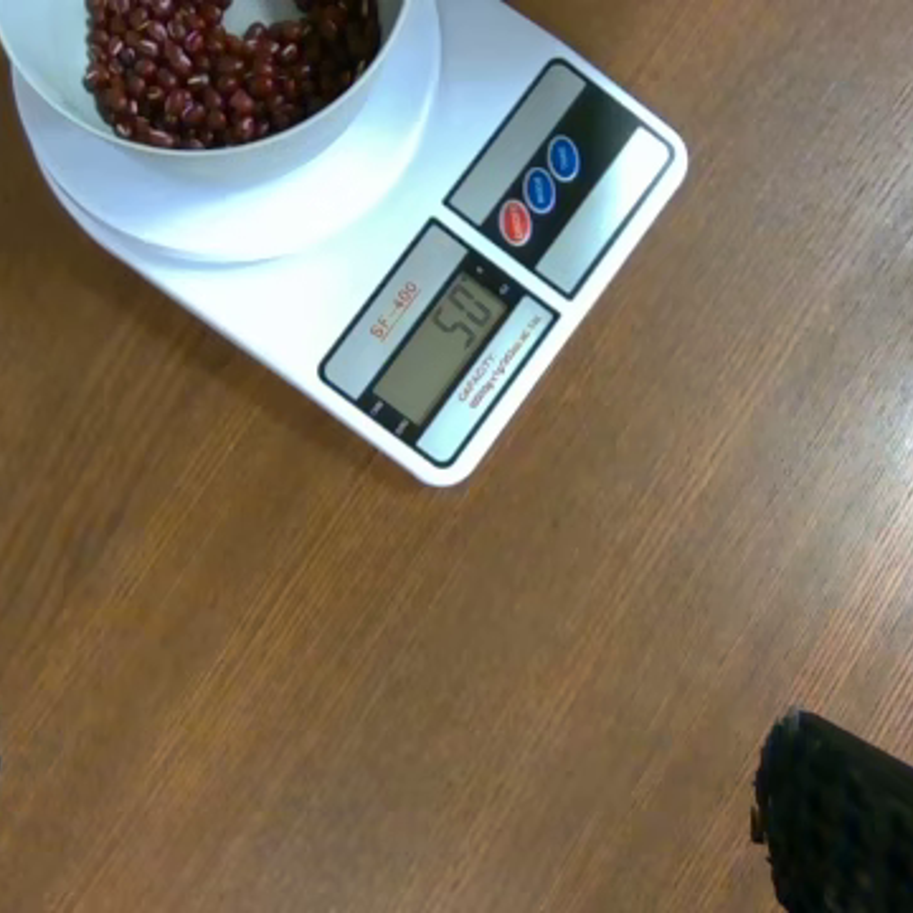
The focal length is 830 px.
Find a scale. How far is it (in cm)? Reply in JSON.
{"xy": [401, 270], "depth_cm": 28.1}
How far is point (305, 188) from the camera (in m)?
0.267
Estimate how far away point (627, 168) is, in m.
0.290
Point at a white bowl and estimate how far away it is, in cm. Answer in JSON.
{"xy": [46, 62], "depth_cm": 24.3}
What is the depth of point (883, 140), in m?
0.308
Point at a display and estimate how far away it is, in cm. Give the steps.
Pixel: (465, 318)
Opposite edges: (394, 409), (485, 291)
Size in pixels = sqrt((485 - 394)^2 + (409 - 291)^2) = 149 px
Physical size ≈ 5.2 cm
Depth = focal length * physical size / size in pixels = 830 * 5.2 / 149 = 29.0 cm
